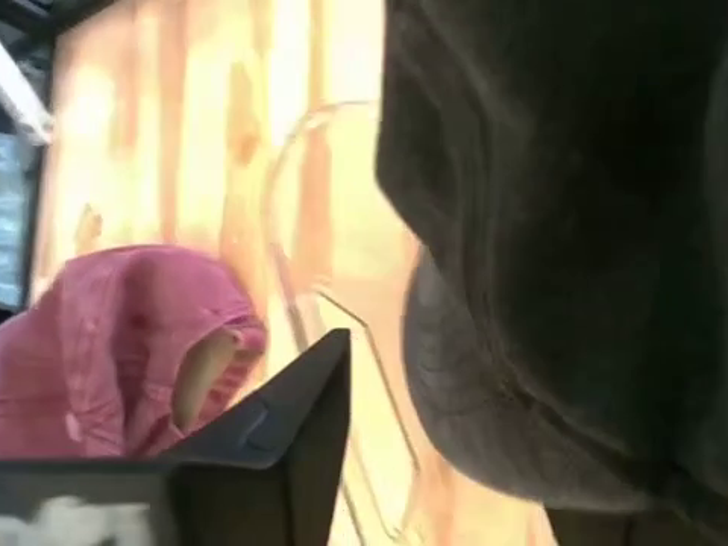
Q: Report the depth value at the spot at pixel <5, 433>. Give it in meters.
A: 0.329 m
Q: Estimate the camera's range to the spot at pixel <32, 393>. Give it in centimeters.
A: 32.1 cm
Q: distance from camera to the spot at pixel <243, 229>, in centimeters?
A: 32.0 cm
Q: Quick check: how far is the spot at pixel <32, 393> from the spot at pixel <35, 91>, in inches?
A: 12.0 in
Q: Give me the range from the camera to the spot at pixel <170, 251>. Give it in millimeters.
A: 293 mm
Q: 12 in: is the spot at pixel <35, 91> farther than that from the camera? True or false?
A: True
